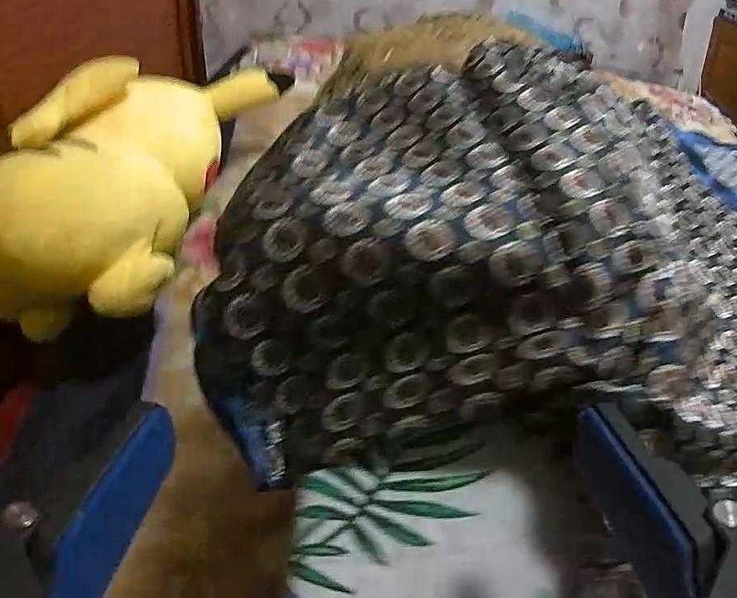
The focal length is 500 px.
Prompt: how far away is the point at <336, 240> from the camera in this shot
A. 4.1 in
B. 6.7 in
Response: B

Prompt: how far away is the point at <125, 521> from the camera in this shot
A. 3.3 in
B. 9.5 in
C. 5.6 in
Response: A

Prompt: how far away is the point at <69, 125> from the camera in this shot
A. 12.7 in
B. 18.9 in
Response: B

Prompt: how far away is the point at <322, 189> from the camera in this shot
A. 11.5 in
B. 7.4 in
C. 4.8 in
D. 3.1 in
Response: B

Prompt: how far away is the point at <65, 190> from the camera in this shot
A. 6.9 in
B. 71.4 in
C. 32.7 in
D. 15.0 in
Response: D

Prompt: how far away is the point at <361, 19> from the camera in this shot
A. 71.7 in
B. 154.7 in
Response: A

